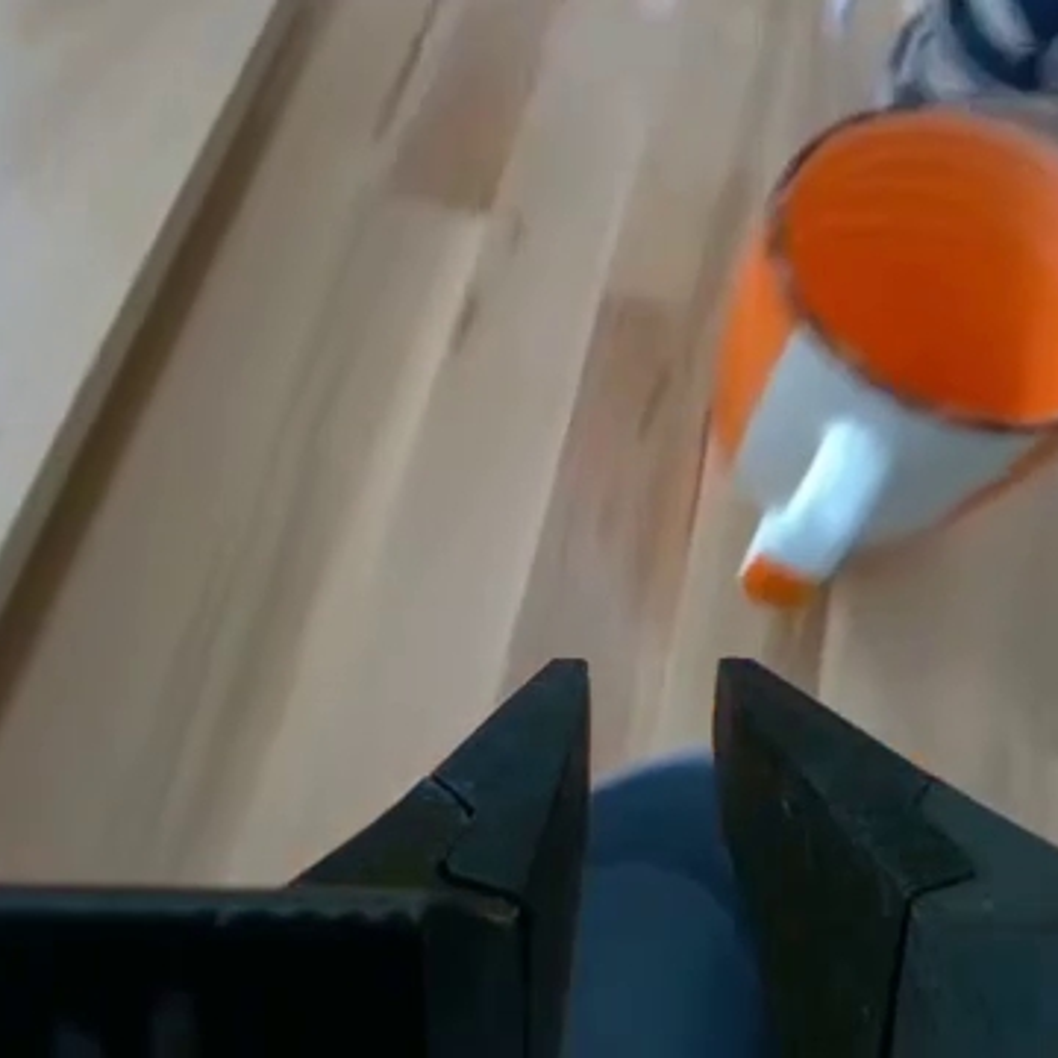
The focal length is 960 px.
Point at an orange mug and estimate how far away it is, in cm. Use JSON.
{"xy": [944, 310], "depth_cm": 25.4}
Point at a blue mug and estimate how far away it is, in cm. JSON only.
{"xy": [1056, 63], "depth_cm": 26.1}
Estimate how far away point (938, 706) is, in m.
0.272
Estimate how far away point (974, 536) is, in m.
0.294
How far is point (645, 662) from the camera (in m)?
0.268
